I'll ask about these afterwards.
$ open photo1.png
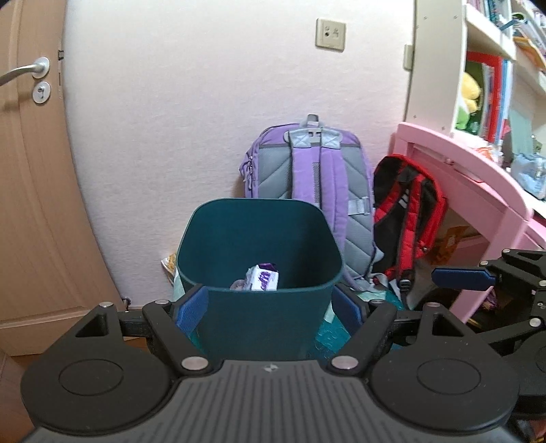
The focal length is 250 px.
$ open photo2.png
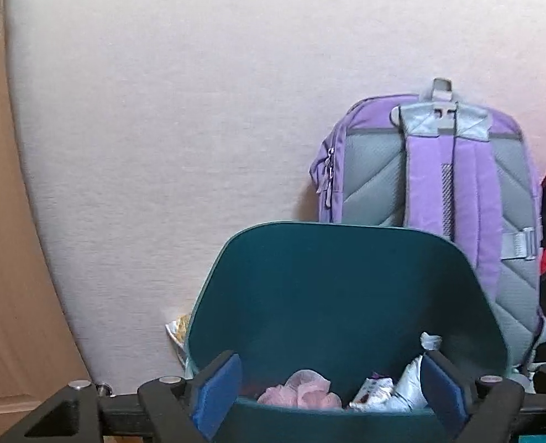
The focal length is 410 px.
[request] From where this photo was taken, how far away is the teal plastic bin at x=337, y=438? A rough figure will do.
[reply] 0.22 m
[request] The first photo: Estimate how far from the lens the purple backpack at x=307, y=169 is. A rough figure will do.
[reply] 0.57 m
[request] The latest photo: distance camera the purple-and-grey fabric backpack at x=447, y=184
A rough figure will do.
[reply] 0.52 m
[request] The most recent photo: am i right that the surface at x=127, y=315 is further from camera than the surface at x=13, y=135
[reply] Yes
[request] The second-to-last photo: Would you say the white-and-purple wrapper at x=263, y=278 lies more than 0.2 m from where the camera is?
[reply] Yes
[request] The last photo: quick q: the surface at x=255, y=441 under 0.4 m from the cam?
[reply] Yes
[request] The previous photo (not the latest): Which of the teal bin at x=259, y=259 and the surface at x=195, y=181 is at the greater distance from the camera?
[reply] The surface at x=195, y=181
